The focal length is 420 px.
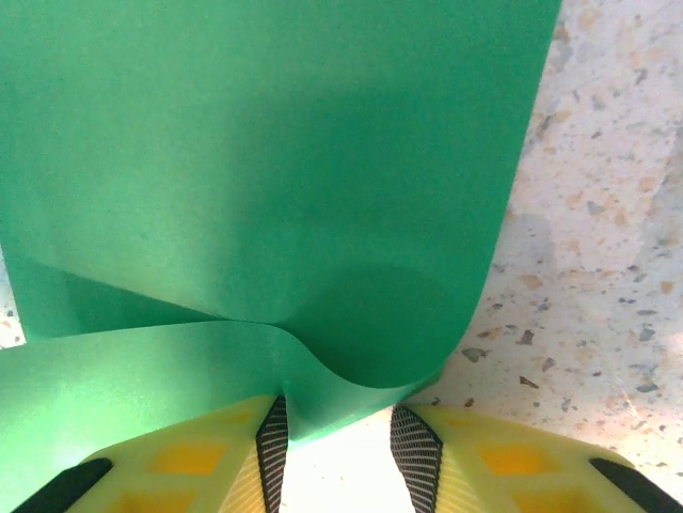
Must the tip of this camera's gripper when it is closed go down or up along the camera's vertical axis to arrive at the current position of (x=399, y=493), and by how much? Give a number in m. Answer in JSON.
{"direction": "down", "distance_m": 0.020}

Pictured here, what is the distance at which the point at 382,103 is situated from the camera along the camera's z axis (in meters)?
0.06

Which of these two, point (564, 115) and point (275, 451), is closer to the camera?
point (564, 115)

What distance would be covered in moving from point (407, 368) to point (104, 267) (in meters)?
0.06

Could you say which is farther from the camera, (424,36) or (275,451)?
(275,451)

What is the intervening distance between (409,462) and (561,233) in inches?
2.19

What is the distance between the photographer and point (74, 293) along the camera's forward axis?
0.288 feet

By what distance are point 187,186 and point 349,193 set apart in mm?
29

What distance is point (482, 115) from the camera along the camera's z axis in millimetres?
63

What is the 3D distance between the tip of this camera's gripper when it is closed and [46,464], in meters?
0.08

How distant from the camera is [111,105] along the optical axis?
7.1 cm

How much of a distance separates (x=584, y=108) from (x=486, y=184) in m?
0.02

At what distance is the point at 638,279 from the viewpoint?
2.73 inches

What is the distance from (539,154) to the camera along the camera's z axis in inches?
2.53

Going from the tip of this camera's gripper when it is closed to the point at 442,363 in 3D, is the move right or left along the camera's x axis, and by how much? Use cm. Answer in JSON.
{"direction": "right", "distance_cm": 1.8}

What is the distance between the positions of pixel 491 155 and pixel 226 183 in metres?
0.04

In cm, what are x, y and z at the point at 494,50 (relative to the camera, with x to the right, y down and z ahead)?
(2.2, -3.0, 5.9)

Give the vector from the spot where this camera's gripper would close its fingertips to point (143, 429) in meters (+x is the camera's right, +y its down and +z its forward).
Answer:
(-0.049, 0.006, 0.006)

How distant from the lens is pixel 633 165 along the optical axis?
0.06 meters

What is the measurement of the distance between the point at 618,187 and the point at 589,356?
0.03 metres

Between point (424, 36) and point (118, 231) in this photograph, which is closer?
point (424, 36)

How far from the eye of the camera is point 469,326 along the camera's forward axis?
78 mm

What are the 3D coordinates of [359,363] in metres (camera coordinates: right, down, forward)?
(0.003, 0.021, 0.083)

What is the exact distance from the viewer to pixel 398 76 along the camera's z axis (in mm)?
62

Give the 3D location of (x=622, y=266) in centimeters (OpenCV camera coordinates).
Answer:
(4.7, 0.1, 6.9)
